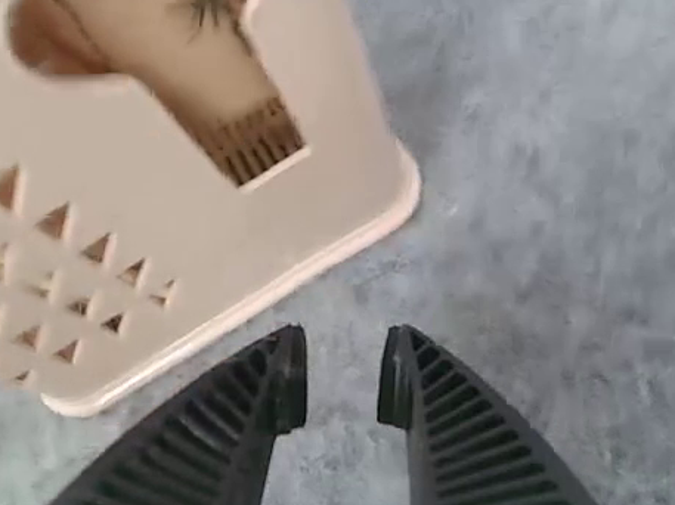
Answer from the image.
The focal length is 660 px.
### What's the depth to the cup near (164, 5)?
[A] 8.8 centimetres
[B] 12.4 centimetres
B

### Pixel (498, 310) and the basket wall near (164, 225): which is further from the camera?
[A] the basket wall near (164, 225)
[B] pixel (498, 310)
B

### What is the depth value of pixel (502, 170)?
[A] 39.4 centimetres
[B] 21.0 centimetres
B

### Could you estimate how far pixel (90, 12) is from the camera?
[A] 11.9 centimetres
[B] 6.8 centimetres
A

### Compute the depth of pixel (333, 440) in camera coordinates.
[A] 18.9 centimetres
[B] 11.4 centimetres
A

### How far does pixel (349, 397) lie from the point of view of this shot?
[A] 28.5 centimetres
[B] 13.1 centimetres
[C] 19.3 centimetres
C

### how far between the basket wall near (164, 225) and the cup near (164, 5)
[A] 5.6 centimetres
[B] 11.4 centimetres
A

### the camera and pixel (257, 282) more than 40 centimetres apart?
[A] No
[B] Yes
A

